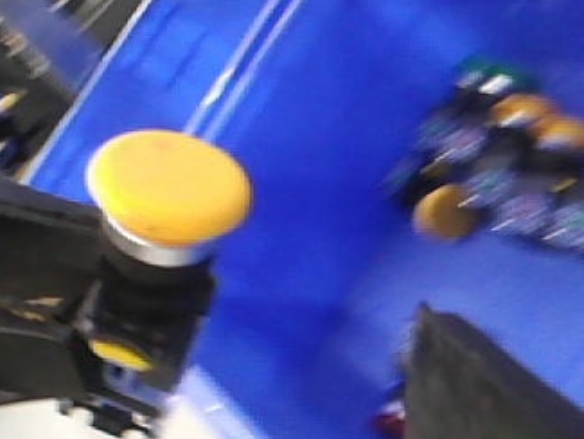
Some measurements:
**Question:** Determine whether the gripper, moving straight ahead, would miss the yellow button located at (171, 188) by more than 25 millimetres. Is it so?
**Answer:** no

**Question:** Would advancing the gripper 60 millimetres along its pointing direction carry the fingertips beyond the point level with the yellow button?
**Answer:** no

